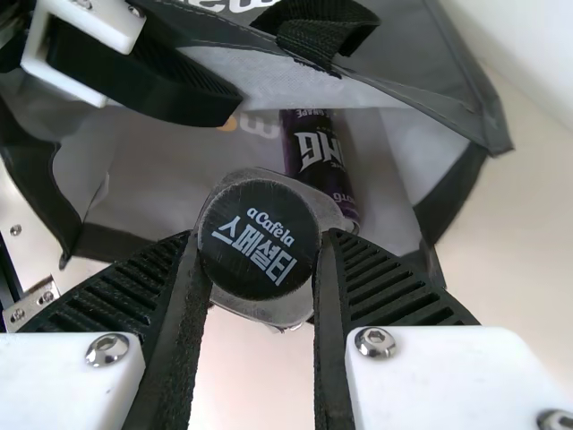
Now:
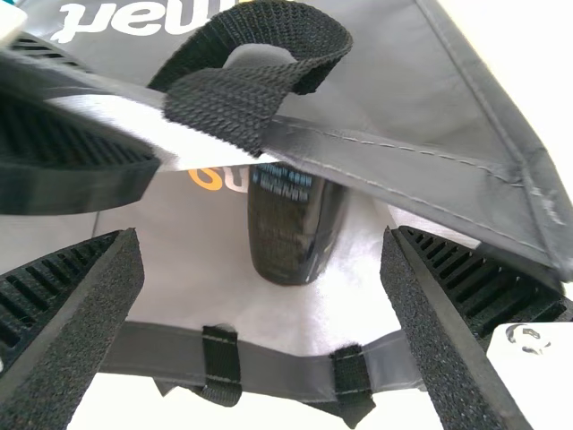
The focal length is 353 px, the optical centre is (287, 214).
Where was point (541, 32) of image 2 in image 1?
[523, 34]
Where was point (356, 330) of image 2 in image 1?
hidden
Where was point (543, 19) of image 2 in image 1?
[525, 24]
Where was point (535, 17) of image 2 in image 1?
[519, 22]
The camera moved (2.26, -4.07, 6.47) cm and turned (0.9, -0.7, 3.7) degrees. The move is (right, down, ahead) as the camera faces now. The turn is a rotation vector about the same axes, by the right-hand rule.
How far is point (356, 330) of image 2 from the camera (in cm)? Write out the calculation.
In image 1: hidden, so can't triangulate
Depth by eye ≈ 26.3 cm
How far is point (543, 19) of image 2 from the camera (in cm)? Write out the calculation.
In image 1: (525, 24)
Lens distortion: small
Without the rotation = (525, 24) rotated by (-0.9, 0.7, -3.7) degrees = (517, 15)
Parallax in x = 517 - 543 = -26 px
Pixels from centre = 517 - 287 = 230 px
Depth = (focal length * move right - pixels from centre * move ahead) / parallax = (353 * 2.26 - 230 * 6.47) / (-26) = (797.78 - 1488.1) / (-26) = -690.32 / (-26) = 26.6 cm
